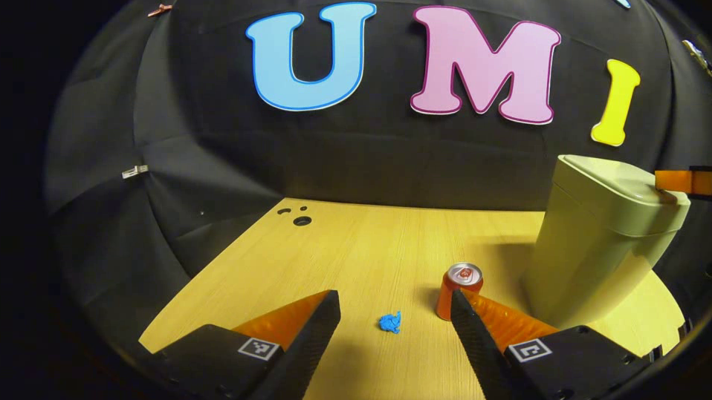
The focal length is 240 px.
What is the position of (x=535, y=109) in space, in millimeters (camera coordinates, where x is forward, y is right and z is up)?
(389, 399, 234)

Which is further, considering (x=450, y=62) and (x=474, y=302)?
(x=450, y=62)

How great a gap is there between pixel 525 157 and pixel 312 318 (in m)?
0.588

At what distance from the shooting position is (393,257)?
509mm

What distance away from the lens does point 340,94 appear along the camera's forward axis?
0.509m

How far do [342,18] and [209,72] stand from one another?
43.1 cm

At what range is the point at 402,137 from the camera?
21.82 inches

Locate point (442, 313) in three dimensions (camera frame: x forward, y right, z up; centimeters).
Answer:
(33.0, 13.2, -21.4)

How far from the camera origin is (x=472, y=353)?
8.9cm

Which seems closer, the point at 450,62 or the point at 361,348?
the point at 361,348

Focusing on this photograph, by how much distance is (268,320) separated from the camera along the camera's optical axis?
0.109 metres

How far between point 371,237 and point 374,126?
0.313 metres

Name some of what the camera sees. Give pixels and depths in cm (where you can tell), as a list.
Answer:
- wooden desktop [363, 249]: 54.3 cm
- small blue crumpled paper [389, 322]: 33.1 cm
- bin [601, 242]
- pop can [458, 280]: 29.2 cm
- black cloth wall [378, 153]: 59.5 cm

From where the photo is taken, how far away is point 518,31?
30.9 cm

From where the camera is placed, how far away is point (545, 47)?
29.5 cm

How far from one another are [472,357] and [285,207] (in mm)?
725

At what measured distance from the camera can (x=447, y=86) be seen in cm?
44.7

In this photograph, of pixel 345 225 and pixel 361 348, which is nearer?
pixel 361 348
